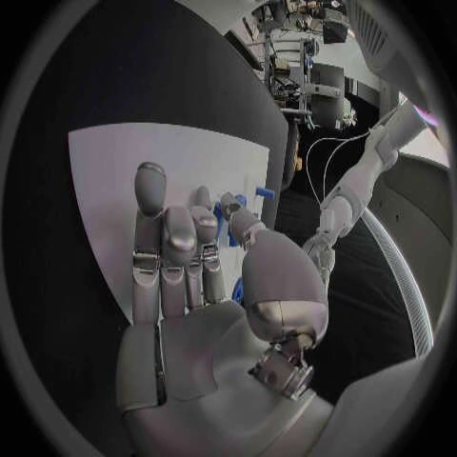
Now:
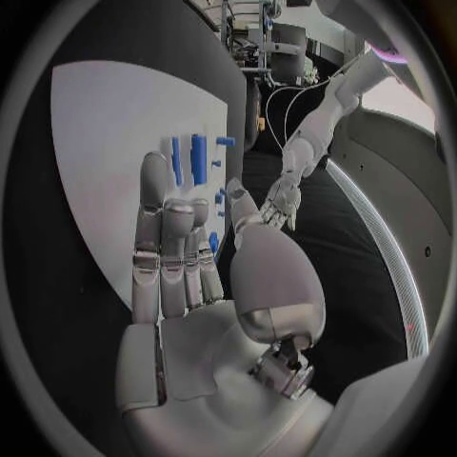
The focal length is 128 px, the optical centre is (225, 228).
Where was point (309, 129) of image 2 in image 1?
[349, 187]
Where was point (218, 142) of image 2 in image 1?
[257, 193]
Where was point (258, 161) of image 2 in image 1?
[294, 202]
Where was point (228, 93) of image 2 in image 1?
[269, 140]
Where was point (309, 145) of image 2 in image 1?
[348, 204]
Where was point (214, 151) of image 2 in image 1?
[252, 203]
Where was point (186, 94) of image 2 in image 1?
[228, 148]
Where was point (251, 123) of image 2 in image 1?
[289, 164]
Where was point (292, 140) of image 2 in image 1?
[331, 197]
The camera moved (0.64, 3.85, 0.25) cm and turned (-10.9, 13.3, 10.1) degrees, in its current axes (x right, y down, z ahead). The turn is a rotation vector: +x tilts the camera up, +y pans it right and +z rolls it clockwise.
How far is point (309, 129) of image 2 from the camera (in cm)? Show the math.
Same point in image 1: (349, 187)
Lens distortion: too large to triangulate
Depth ~ 32.2 cm
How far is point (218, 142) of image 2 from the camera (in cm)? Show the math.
Same point in image 1: (257, 193)
Lens distortion: too large to triangulate
Depth ~ 29.4 cm
